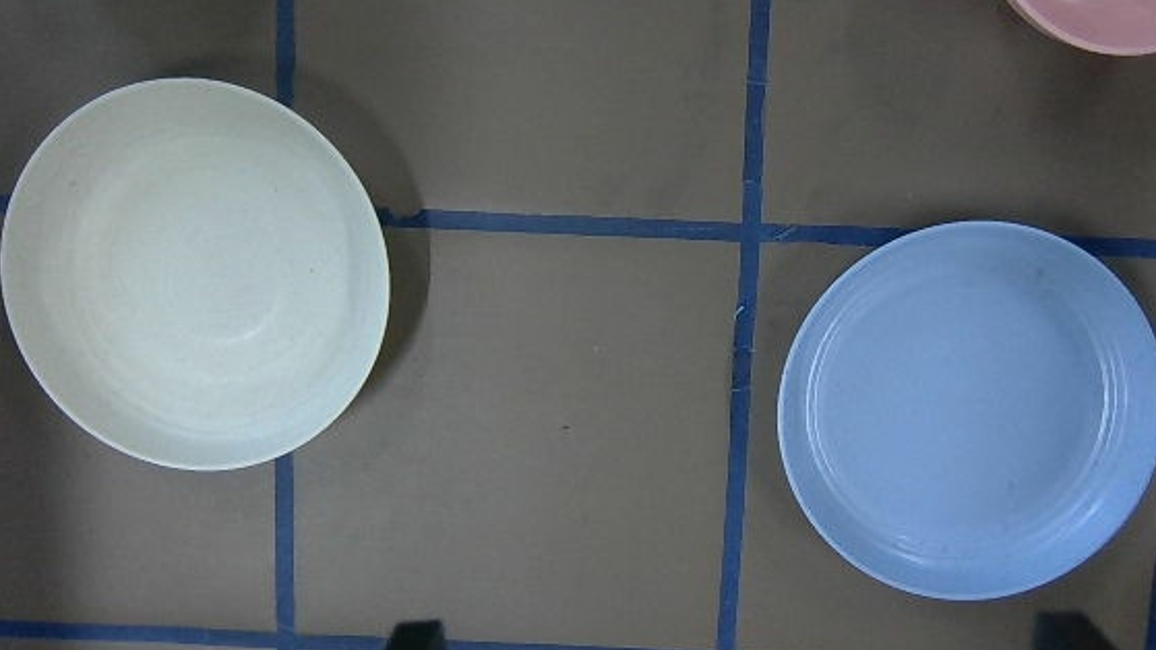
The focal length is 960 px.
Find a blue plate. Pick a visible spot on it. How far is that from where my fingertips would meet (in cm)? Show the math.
Where the fingertips would meet: at (732, 638), depth ≈ 16.0 cm
Blue plate: at (972, 404), depth ≈ 51.8 cm
Forward = object depth - fingertip depth = 51.8 - 16.0 = 35.8 cm
Right of the fingertips ≈ 15.6 cm
Down from the fingertips ≈ 0.3 cm
Distance = sqrt(forward^2 + right^2 + down^2) = sqrt(35.8^2 + 15.6^2 + 0.3^2) = 39.1 cm
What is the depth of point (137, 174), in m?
0.50
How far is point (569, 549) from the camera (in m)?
0.53
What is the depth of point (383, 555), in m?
0.54
